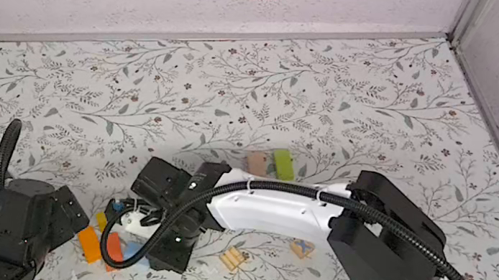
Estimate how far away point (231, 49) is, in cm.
122.5
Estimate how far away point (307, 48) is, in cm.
123.1
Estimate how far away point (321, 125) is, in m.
1.087
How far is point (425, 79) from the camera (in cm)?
116.7
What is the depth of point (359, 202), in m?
0.557
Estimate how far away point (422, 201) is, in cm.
98.0
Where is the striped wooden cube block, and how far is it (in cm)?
(230, 258), 89.3 cm
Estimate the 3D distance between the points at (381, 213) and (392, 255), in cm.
6.5
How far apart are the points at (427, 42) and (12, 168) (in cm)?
95.4
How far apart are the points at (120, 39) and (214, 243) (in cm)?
53.1
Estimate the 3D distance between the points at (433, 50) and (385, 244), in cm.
80.2
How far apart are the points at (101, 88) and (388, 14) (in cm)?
68.7
